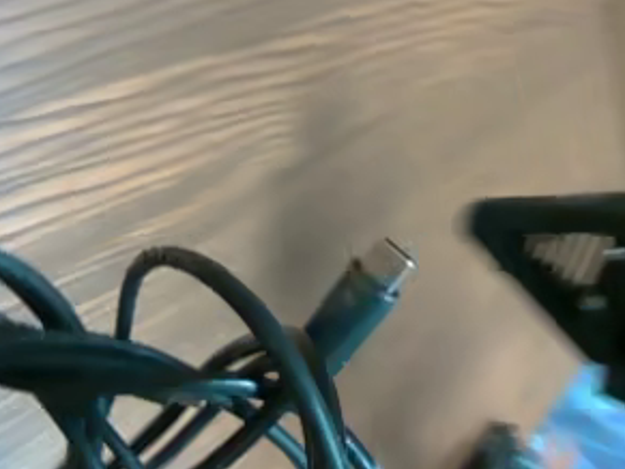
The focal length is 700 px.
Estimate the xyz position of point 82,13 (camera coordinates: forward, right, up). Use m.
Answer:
(0.331, -0.104, 0.100)

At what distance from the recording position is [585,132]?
756mm

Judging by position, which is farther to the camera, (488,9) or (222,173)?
(488,9)

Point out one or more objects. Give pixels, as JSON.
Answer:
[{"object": "silver-tipped plug", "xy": [368, 295]}]

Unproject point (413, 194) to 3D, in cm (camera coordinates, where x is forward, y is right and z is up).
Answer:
(52.0, 7.6, 2.9)

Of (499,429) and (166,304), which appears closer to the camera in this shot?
(166,304)

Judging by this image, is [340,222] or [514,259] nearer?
[514,259]

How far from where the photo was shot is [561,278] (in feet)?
0.915

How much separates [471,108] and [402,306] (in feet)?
0.606

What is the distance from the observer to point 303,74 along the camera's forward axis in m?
0.437

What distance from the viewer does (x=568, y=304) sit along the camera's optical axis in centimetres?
27.6

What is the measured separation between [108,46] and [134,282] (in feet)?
0.395

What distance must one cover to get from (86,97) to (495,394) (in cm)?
43.6

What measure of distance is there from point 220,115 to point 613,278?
0.730 feet

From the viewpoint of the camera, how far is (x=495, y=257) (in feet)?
0.961

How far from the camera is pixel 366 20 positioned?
0.482 metres

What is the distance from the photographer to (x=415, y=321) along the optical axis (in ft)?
1.708

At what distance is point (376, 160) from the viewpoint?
48.8 centimetres
